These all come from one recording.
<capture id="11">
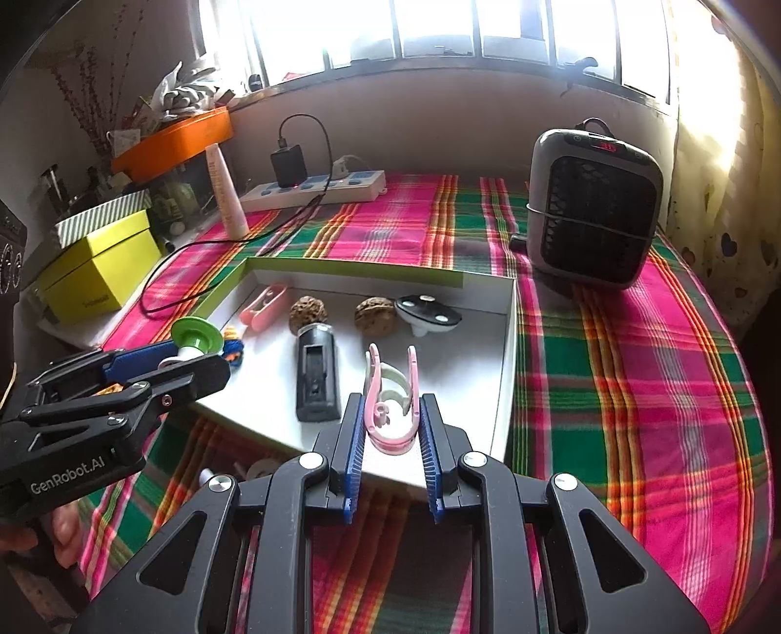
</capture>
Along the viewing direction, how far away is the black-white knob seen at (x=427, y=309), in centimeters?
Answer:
Around 20.3 cm.
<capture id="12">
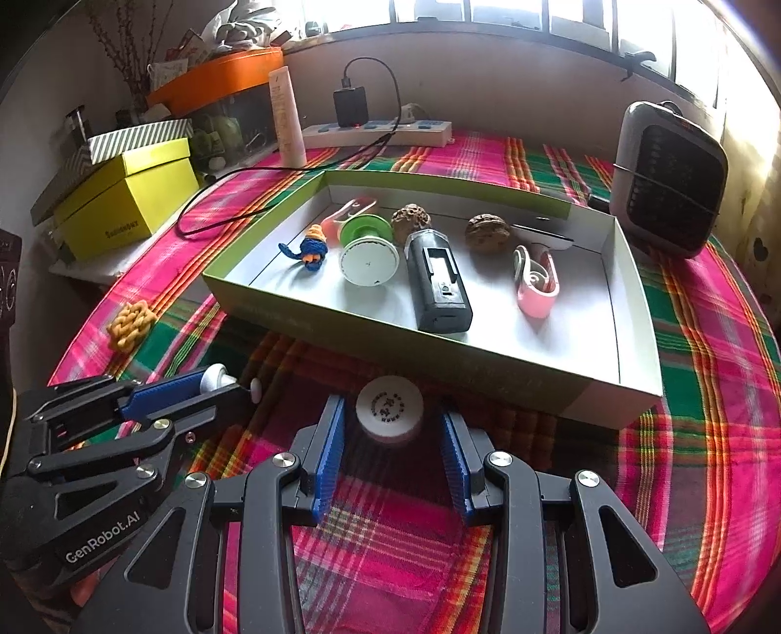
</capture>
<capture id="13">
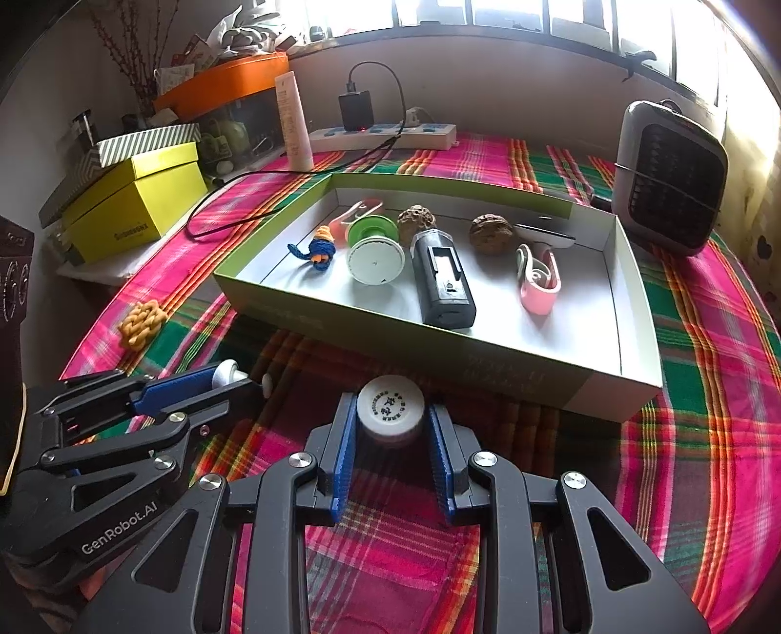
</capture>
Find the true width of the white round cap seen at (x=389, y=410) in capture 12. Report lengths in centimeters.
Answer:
2.7 cm or so.
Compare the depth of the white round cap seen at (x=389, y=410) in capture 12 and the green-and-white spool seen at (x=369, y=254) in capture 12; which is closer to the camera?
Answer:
That's the white round cap.
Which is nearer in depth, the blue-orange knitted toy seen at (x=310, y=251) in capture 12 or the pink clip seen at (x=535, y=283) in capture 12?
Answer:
The pink clip is closer.
